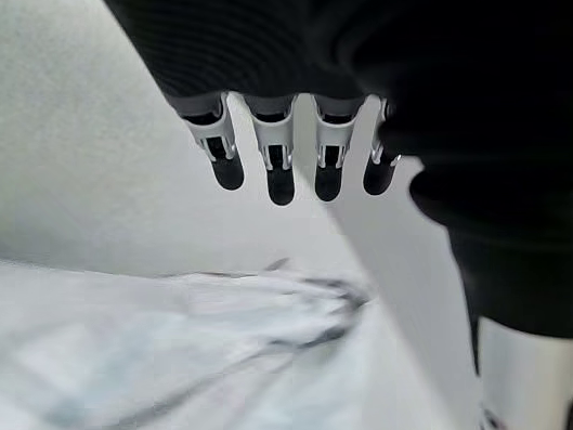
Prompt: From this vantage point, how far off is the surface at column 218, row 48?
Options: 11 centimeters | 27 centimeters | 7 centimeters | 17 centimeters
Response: 7 centimeters

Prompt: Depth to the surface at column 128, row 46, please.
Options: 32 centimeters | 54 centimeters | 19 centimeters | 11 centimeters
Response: 32 centimeters

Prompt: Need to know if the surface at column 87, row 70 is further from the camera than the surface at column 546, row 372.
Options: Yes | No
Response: Yes

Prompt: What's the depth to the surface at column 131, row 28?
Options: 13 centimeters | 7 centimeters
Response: 7 centimeters

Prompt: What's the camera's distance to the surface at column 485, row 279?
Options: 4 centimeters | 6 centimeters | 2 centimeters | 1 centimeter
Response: 6 centimeters

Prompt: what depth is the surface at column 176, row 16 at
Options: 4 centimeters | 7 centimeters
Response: 7 centimeters

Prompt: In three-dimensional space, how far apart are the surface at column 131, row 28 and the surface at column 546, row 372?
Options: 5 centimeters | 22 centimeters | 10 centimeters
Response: 10 centimeters

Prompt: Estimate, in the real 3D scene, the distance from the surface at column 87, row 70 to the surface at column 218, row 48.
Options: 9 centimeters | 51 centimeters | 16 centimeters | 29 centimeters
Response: 29 centimeters

